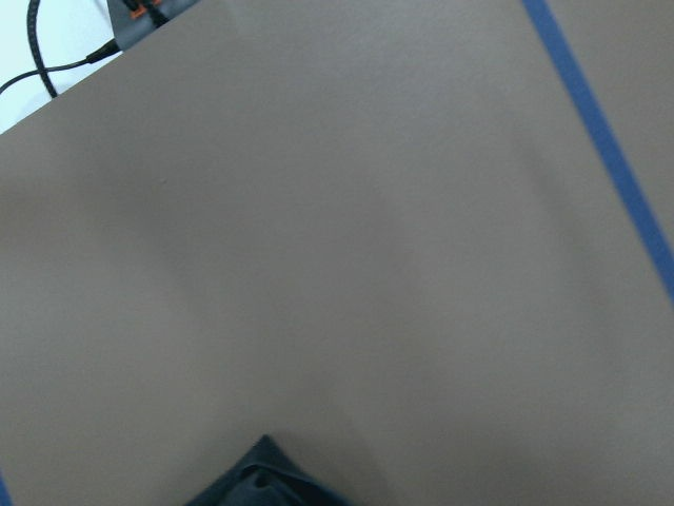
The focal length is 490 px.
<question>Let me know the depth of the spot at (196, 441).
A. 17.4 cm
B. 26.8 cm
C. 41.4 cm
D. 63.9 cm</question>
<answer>B</answer>
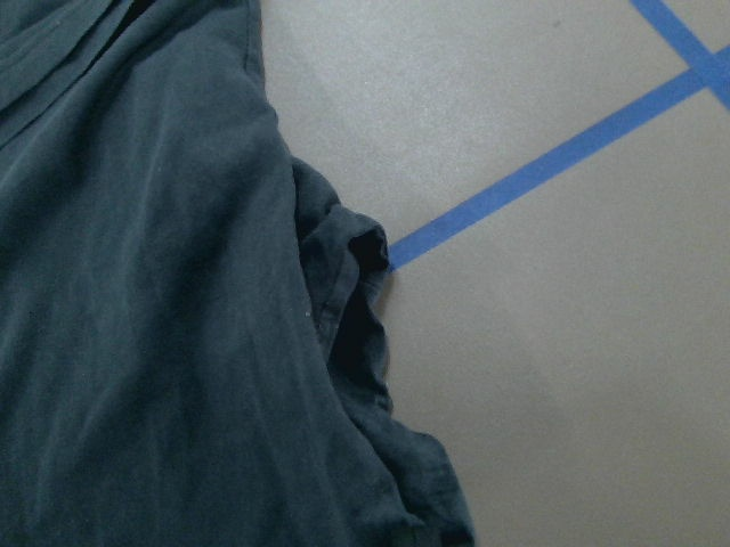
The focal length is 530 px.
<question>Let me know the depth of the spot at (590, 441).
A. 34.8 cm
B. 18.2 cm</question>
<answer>B</answer>
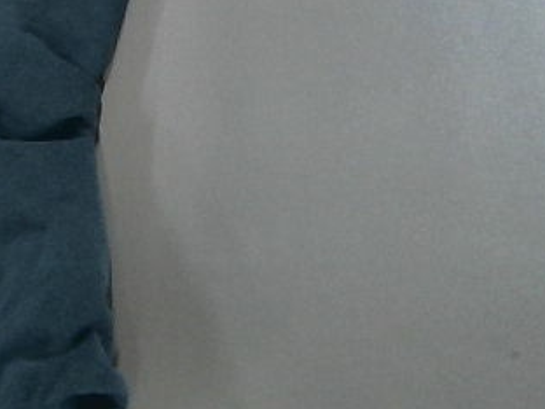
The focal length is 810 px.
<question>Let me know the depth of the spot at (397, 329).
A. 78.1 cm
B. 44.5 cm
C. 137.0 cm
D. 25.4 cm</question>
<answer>D</answer>
